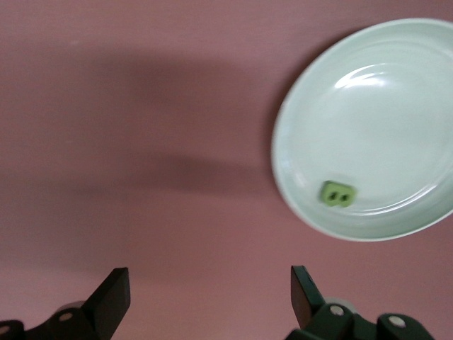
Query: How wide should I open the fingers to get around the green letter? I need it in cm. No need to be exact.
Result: approximately 2 centimetres
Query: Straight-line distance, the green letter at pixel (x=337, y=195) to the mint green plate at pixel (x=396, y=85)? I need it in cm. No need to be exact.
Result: approximately 11 centimetres
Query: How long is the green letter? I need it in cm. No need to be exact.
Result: approximately 3 centimetres
